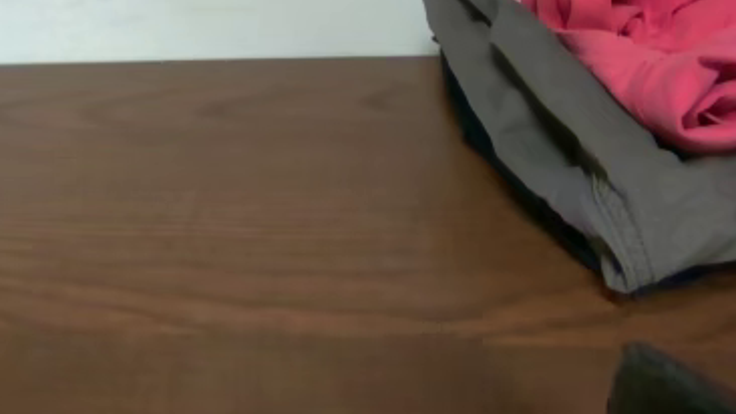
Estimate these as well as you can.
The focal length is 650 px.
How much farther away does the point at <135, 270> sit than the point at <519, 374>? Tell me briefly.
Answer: Just about 0.054 m.
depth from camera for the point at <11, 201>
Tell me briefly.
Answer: Roughly 0.424 m.
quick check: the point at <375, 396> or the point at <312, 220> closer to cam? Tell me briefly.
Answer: Going with the point at <375, 396>.
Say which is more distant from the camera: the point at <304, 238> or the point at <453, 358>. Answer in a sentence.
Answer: It would be the point at <304, 238>.
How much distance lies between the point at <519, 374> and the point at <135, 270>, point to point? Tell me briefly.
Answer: About 0.215 m apart.
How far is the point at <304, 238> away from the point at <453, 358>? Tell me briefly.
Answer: ~0.120 m
